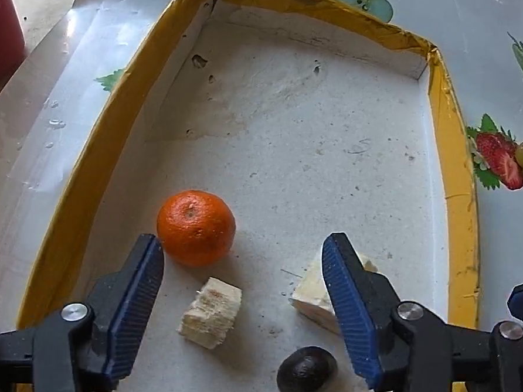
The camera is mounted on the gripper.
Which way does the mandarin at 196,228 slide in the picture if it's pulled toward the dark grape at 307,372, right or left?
right

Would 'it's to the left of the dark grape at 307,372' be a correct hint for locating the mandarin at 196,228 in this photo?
yes

